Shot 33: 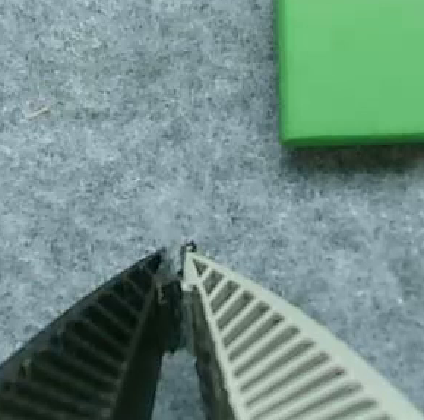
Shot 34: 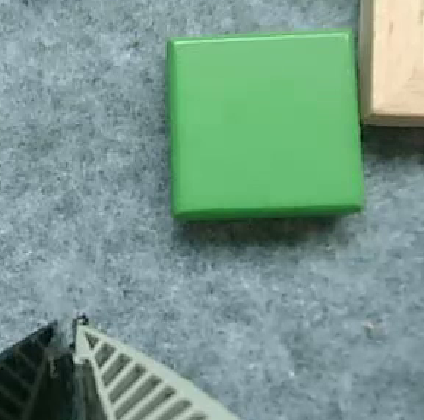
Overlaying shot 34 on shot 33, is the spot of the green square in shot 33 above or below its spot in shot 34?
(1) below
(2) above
(2) above
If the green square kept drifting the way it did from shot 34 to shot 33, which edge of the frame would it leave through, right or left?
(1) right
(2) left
(1) right
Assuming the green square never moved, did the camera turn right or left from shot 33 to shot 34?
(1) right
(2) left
(1) right
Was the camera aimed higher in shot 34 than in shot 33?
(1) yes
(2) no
(1) yes
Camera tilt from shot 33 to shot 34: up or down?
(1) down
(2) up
(2) up
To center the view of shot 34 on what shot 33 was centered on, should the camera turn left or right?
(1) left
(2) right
(1) left
